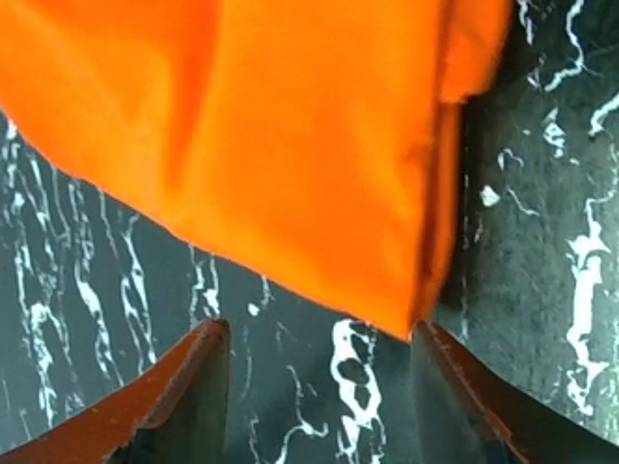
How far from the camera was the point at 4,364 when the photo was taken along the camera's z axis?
57.0 centimetres

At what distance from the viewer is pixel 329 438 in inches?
12.19

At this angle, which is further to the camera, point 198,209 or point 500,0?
point 198,209

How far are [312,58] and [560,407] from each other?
0.444ft

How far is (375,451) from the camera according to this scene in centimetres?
29.1

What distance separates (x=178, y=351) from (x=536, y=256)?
0.137 m

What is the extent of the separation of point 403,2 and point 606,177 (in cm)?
7.7

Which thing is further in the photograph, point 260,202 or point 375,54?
point 260,202

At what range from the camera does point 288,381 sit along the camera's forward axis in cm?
32.3

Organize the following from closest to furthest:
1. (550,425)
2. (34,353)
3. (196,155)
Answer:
1. (550,425)
2. (196,155)
3. (34,353)

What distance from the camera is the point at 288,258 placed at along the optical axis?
0.252 m

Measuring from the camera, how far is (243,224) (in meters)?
0.255

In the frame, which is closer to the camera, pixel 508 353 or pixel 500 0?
pixel 500 0

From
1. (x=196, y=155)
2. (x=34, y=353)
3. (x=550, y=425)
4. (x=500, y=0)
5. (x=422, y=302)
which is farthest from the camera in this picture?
(x=34, y=353)

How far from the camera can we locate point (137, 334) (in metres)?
0.413

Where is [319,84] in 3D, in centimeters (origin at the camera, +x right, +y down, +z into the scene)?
(0.3, -4.7, 23.3)

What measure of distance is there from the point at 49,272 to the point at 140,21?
0.907ft

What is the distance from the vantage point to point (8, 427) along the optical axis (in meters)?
0.585

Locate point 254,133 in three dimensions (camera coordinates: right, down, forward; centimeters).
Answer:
(-1.8, -3.3, 24.7)

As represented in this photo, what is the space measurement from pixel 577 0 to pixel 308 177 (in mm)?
97

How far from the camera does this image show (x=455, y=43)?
0.211 metres

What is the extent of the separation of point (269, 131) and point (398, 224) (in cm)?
5.4

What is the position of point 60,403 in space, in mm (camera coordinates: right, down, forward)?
(-172, 119, 505)
